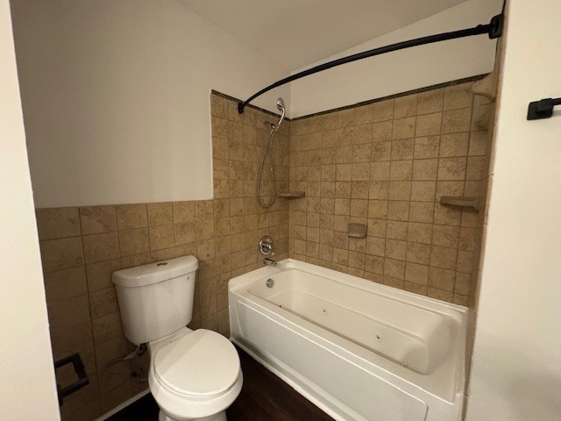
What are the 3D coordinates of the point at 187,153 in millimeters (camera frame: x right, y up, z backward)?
(-574, 353, -1401)

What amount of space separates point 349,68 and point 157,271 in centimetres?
192

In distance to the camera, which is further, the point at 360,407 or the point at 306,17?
the point at 306,17

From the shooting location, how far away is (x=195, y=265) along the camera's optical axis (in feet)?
4.32

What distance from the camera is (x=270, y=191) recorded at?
1.96 meters

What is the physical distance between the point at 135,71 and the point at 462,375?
2.08 m

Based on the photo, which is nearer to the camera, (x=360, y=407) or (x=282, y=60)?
(x=360, y=407)

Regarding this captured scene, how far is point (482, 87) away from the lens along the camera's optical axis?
0.87 m

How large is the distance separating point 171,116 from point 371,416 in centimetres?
188

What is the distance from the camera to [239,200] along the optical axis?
5.63ft

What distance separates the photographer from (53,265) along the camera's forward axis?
98 cm

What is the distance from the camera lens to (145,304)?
1.14m

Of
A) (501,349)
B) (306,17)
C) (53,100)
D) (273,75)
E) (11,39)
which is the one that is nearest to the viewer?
(11,39)

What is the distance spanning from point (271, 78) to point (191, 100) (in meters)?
0.80

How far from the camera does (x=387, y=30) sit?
1.54 metres

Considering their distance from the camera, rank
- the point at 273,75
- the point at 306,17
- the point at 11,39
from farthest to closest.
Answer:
the point at 273,75, the point at 306,17, the point at 11,39

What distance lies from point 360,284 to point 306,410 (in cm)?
89

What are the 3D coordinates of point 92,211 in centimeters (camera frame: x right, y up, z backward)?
(-89, -1, -107)

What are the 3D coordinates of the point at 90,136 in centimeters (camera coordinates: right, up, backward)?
(-88, 34, -106)

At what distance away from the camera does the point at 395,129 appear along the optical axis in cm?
158

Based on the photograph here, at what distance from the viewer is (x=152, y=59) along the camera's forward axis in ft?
4.03

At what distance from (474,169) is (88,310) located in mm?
2197

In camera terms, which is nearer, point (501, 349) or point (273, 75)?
point (501, 349)
